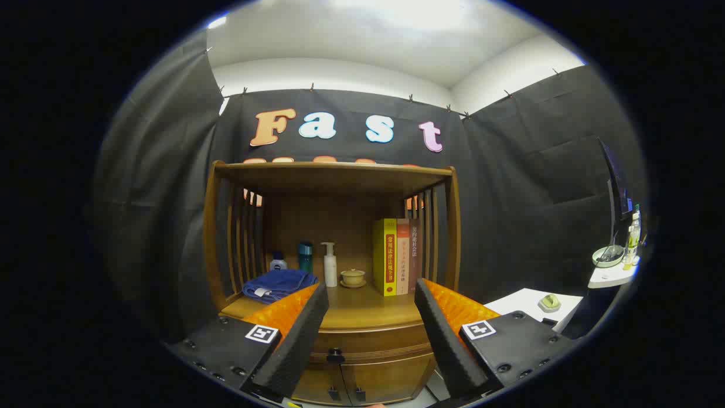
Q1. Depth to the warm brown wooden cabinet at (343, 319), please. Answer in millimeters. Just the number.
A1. 387

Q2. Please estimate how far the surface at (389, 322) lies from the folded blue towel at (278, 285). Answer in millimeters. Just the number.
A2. 316

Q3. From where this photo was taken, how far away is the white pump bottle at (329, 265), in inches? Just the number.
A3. 26.5

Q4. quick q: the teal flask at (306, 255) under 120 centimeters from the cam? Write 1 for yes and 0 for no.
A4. 1

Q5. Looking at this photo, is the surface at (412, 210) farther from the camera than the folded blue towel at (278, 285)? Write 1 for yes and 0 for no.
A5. 1

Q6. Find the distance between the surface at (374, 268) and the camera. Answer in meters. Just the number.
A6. 0.706

